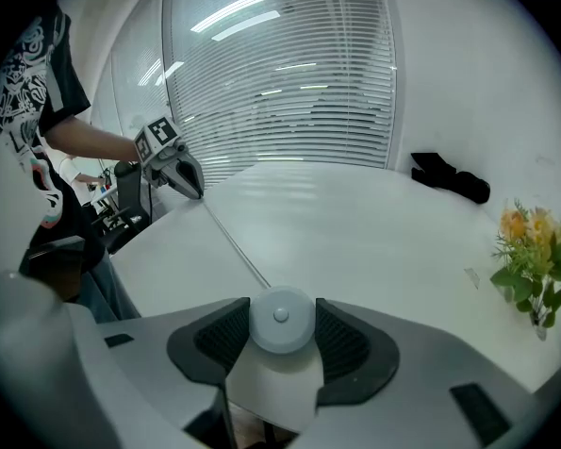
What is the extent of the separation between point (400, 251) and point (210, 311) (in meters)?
0.196

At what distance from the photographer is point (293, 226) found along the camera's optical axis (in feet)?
0.637

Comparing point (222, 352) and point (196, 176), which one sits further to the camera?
point (196, 176)

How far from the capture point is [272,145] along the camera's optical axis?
1.892 feet

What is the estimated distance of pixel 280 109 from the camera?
18.74 inches

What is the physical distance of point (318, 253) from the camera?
0.496 feet

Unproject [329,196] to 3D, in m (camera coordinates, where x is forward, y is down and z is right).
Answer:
(0.263, -0.054, 0.094)

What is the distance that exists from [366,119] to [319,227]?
1.572 ft

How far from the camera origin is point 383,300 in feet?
0.319

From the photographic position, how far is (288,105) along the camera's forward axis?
1.493 feet

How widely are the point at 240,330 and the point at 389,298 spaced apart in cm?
12.5

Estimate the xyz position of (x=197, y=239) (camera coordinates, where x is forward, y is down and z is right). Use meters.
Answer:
(0.191, 0.021, -0.121)

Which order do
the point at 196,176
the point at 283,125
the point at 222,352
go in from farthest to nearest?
1. the point at 283,125
2. the point at 196,176
3. the point at 222,352

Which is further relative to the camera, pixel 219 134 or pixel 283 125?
pixel 219 134

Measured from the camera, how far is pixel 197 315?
0.066 meters

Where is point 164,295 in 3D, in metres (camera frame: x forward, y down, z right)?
(0.116, 0.074, -0.122)

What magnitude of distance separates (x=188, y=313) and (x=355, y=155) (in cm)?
60.4

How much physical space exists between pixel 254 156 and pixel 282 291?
2.179 ft

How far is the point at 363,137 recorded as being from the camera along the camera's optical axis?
1.370 ft

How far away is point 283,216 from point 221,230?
0.097 metres

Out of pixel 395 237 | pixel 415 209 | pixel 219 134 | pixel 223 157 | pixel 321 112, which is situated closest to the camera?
pixel 395 237

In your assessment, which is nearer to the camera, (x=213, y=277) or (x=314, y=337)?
(x=314, y=337)

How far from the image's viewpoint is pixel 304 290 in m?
0.117
